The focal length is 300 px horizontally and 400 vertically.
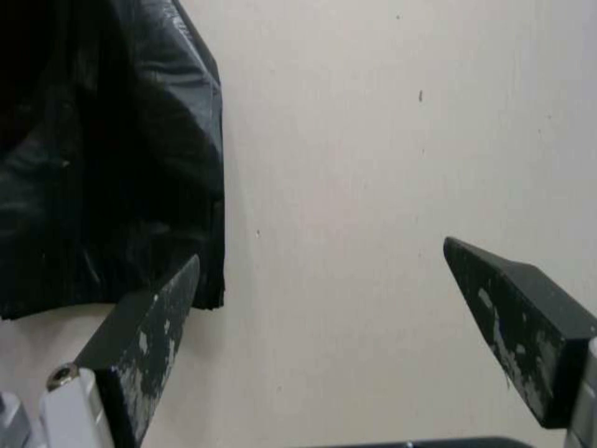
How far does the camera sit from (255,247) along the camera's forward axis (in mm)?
440

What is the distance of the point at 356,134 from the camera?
430 mm

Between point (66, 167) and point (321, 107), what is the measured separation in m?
0.327

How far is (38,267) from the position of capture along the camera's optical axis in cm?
37.6

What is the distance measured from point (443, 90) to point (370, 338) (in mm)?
298

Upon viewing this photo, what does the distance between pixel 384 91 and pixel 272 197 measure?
0.636 ft

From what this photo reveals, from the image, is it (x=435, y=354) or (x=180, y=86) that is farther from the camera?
(x=435, y=354)

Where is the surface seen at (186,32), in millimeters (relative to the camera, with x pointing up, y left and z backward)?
(170, 132, -353)

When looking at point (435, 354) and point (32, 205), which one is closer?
point (32, 205)

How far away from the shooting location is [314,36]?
0.408 m

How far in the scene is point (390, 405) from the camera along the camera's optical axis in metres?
0.494

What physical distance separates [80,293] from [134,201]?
0.131 metres

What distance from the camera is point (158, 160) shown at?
0.353 meters

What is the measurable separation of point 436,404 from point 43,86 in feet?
2.113

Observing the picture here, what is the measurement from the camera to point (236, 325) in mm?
455

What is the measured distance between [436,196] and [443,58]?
0.148 m

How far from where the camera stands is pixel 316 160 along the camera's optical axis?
430mm

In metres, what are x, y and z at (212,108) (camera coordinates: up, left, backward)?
(0.101, 0.098, -0.345)

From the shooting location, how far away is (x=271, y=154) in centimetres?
42.4

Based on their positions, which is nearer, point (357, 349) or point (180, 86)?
point (180, 86)

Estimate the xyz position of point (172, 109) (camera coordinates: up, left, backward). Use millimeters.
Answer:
(99, 144, -343)
